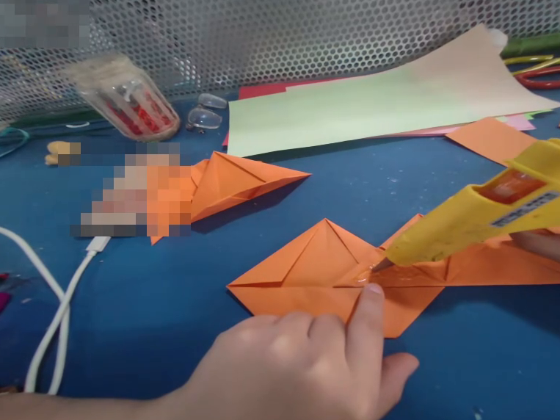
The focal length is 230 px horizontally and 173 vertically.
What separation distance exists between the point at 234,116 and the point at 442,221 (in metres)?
0.352

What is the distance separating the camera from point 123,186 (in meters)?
0.269

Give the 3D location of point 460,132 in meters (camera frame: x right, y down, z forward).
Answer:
(0.197, -0.112, 0.244)

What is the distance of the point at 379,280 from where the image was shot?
15.8cm

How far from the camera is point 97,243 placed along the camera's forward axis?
0.230 metres

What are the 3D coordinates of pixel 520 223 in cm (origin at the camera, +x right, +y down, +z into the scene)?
(11.3, 0.8, 10.3)

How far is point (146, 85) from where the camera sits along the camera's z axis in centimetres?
29.1

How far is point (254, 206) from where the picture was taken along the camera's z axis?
230 mm

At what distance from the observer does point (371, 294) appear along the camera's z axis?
143mm

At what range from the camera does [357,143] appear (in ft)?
0.865

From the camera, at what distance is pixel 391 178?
223mm

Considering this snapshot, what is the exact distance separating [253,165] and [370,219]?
0.133 metres

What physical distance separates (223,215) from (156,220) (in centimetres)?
6.3

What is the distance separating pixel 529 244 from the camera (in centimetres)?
12.4

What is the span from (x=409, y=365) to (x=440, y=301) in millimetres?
52

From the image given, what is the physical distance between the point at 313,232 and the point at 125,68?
0.315m

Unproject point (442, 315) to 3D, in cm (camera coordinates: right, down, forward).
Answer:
(9.8, 8.5, 13.6)

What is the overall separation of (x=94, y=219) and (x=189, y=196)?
124mm
